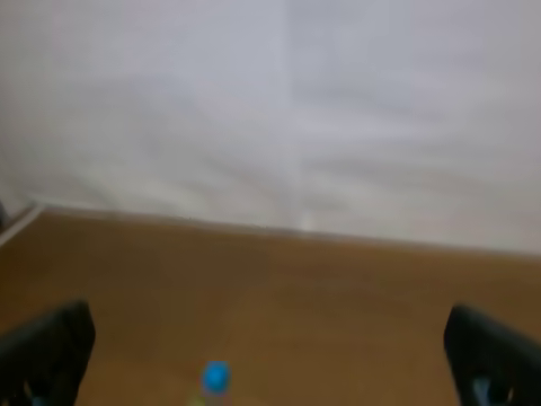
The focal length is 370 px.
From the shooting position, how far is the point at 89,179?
0.946 m

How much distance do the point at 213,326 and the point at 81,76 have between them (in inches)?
23.11

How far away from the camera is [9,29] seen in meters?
0.765

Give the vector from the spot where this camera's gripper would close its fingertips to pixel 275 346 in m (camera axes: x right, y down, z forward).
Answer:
(0.009, 0.188, 0.460)

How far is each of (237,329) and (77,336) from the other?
21.01 inches

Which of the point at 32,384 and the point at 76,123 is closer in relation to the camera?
the point at 32,384

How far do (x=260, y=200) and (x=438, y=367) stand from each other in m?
0.455

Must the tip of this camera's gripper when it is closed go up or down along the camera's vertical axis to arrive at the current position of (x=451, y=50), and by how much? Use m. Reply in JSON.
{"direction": "up", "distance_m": 0.252}

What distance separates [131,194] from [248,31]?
51.7 centimetres

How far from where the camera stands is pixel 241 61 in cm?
64.6

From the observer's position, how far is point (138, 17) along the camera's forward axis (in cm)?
66.2

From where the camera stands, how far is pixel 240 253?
2.509ft

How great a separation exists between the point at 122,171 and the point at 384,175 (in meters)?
0.611

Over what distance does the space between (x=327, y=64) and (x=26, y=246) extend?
2.657ft

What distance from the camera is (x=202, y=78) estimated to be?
0.688m

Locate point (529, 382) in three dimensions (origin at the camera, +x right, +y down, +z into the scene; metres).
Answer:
(0.048, 0.033, 0.068)

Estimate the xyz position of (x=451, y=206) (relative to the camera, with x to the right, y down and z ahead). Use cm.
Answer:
(32.6, 0.7, 66.6)

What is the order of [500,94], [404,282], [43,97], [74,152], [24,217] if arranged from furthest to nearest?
1. [24,217]
2. [74,152]
3. [43,97]
4. [404,282]
5. [500,94]

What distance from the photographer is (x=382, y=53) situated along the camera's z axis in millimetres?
566

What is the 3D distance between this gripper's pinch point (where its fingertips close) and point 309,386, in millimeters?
457

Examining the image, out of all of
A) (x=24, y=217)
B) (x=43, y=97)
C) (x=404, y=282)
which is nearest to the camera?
(x=404, y=282)

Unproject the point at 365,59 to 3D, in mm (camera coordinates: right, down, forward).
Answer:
(149, -224, 578)

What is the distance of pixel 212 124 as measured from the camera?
73.7 centimetres

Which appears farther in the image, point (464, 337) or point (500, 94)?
point (500, 94)

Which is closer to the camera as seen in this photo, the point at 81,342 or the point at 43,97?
the point at 81,342

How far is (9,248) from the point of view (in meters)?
0.882

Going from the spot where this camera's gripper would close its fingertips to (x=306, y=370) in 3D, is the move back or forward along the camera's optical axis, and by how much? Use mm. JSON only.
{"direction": "forward", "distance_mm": 419}
